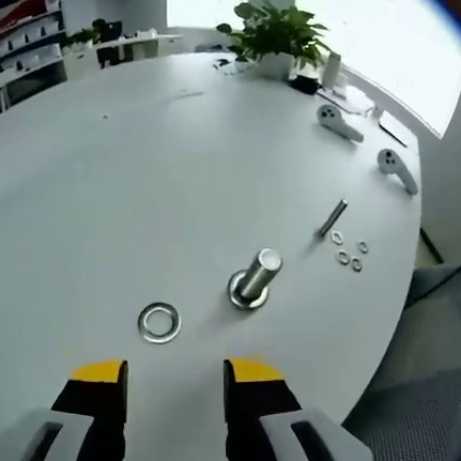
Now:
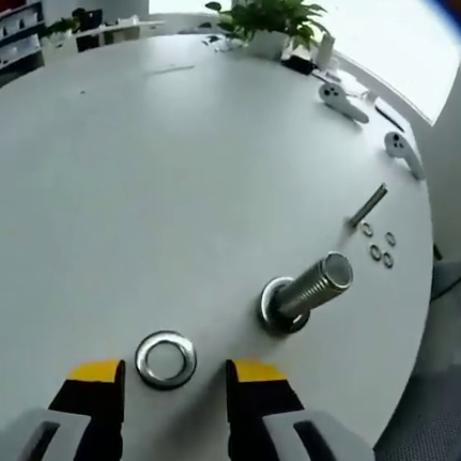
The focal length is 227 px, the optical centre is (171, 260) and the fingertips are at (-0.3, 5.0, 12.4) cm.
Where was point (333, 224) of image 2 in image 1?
[304, 233]
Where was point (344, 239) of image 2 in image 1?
[313, 246]
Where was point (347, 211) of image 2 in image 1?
[320, 223]
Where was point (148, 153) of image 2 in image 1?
[159, 175]
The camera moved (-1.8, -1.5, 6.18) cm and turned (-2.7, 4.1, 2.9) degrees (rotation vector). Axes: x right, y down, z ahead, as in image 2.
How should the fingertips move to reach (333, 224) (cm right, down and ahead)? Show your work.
In image 1: (304, 233)
Lens distortion: too large to triangulate
Depth ≈ 17.2 cm
Right of the camera ≈ 15.1 cm
Down from the camera ≈ -3.4 cm
Offset = (right, down, depth) − fingertips = (15.1, -3.4, 17.2) − (-0.3, 5.0, 12.4) = (15.4, -8.4, 4.8) cm
Between the fingers? no
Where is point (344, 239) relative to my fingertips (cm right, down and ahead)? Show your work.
In image 1: (313, 246)
Lens distortion: too large to triangulate
Depth ≈ 16.5 cm
Right of the camera ≈ 16.0 cm
Down from the camera ≈ -2.0 cm
Offset = (right, down, depth) − fingertips = (16.0, -2.0, 16.5) − (-0.3, 5.0, 12.4) = (16.3, -7.0, 4.1) cm
Between the fingers? no
